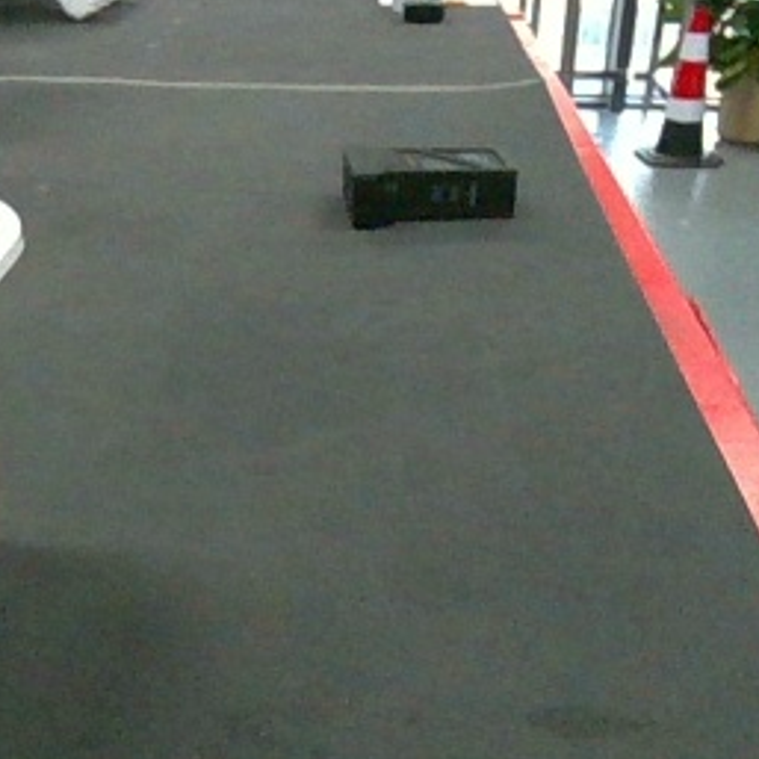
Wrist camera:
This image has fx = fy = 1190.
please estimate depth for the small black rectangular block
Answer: 95.9 centimetres
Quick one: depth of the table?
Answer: 52.8 centimetres
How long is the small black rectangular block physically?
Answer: 14.8 centimetres
